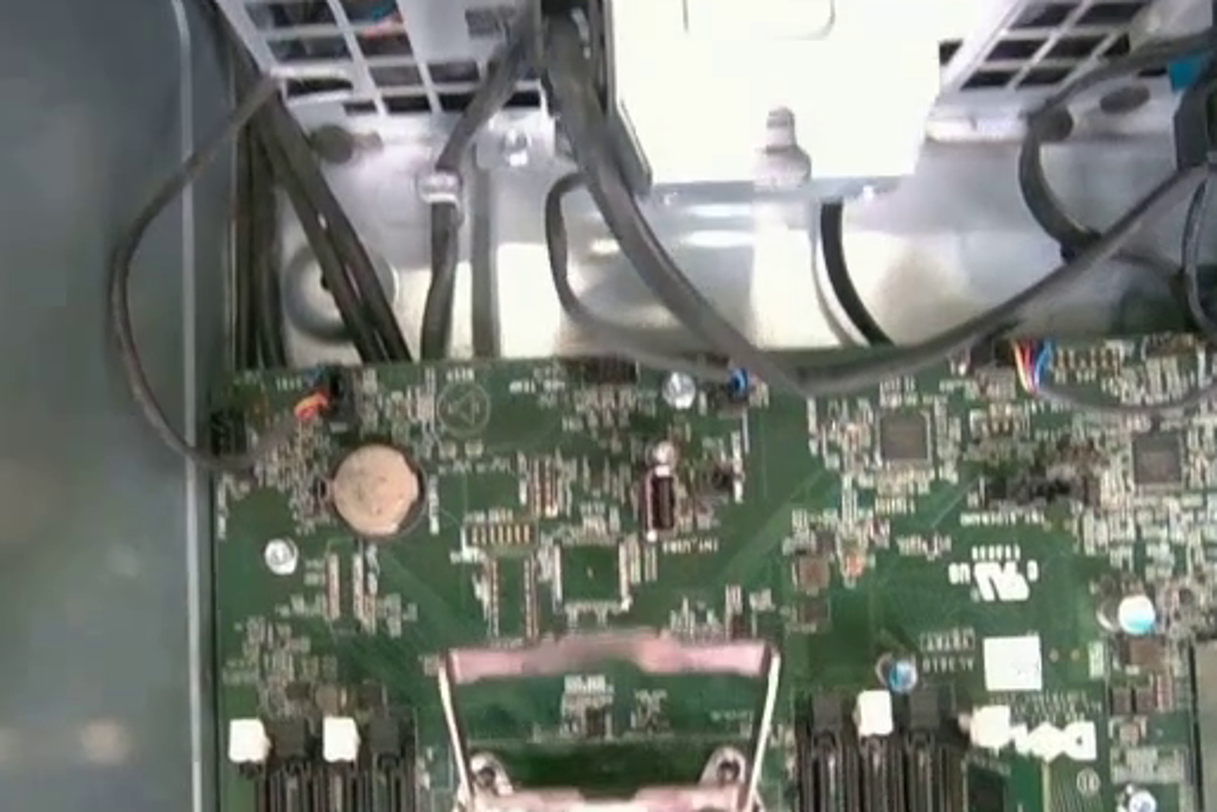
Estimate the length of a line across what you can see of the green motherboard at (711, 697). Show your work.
Physical size ≈ 22.7 cm
Endpoints: (220, 682), (1209, 713)
Size in pixels = sqrt((1209 - 220)^2 + (713 - 682)^2) = 989 px
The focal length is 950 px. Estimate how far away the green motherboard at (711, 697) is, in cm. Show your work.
Depth = focal length * physical size / size in pixels = 950 * 22.7 / 989 = 21.8 cm
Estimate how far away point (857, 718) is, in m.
0.199
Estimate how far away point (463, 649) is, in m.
0.216
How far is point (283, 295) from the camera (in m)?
0.239
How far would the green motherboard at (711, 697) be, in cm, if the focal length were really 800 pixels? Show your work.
Depth = focal length * physical size / size in pixels = 800 * 22.7 / 989 = 18.4 cm
